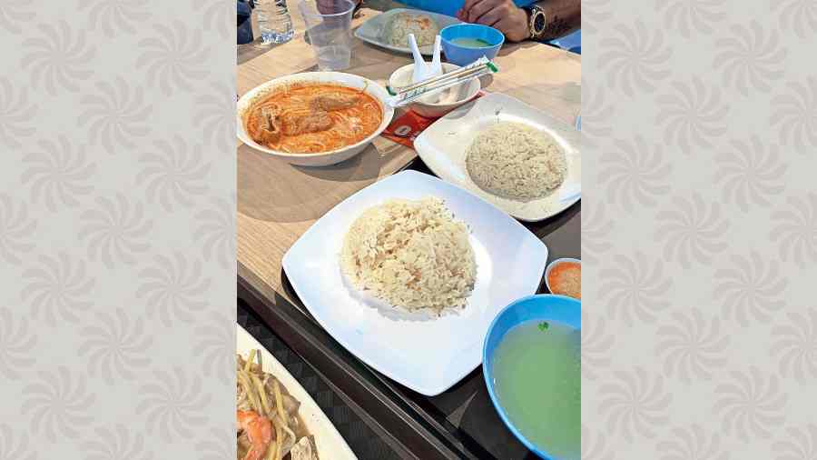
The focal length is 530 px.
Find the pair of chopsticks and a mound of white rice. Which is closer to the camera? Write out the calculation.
Pair of chopsticks: at (440, 82), depth ≈ 76.5 cm
Mound of white rice: at (411, 255), depth ≈ 57.7 cm
Compare the depths: 57.7 < 76.5
Answer: mound of white rice
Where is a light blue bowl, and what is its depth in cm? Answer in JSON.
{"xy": [467, 52], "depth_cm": 85.0}
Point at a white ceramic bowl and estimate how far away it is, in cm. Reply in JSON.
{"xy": [328, 79], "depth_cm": 80.1}
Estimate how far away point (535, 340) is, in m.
0.479
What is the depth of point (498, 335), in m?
0.474
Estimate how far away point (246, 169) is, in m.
0.704
